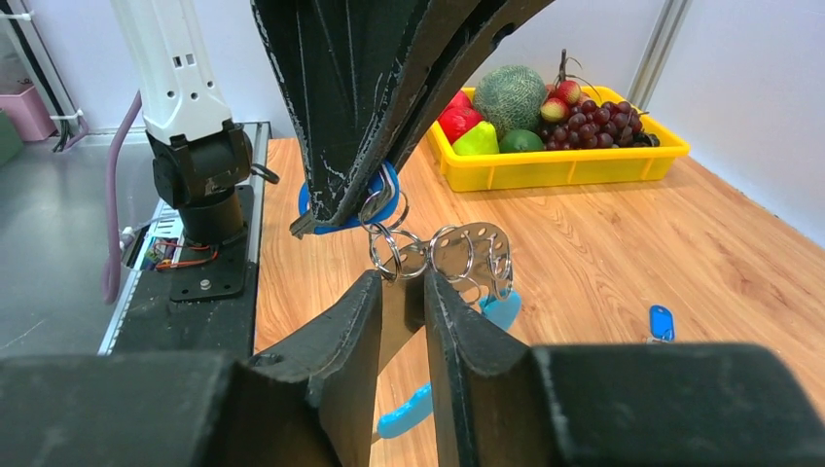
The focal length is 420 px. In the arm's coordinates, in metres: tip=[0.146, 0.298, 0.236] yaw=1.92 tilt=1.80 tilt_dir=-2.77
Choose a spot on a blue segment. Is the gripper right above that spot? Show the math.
Blue segment: at (376, 184)
Spot straight below the gripper: (391, 281)
Offset right in the picture: about -0.006 m
Offset up in the picture: about 0.006 m
Picture right, in the arm's axes = (cos(yaw), sin(yaw)) = (cos(1.92), sin(1.92)) = (-0.342, 0.940)
Picture up, in the arm's axes = (-sin(yaw), cos(yaw)) = (-0.940, -0.342)
Move = offset right * picture right + offset up * picture up = -0.006 * (-0.342, 0.940) + 0.006 * (-0.940, -0.342) = (-0.004, -0.008) m
Goal = tip + move = (0.146, 0.298) + (-0.004, -0.008) = (0.142, 0.290) m
Distance to move = sqrt((-0.004)^2 + (-0.008)^2) = 0.009 m
Lined up (within 0.02 m)? 0.009 < 0.02, so yes
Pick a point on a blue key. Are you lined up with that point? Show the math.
Blue key: at (663, 326)
Spot straight below the gripper: (391, 281)
Offset right in the picture: about 0.278 m
Offset up in the picture: about 0.172 m, after correcting for the viewing angle (in raw pixels, the point is below the landing spot)
Picture right, in the arm's axes = (cos(yaw), sin(yaw)) = (cos(1.92), sin(1.92)) = (-0.342, 0.940)
Picture up, in the arm's axes = (-sin(yaw), cos(yaw)) = (-0.940, -0.342)
Move = offset right * picture right + offset up * picture up = 0.278 * (-0.342, 0.940) + 0.172 * (-0.940, -0.342) = (-0.257, 0.202) m
Goal = tip + move = (0.146, 0.298) + (-0.257, 0.202) = (-0.111, 0.500) m
Distance to move = sqrt((-0.257)^2 + 0.202^2) = 0.327 m
Lined up (within 0.02 m)? 0.327 >= 0.02, so no
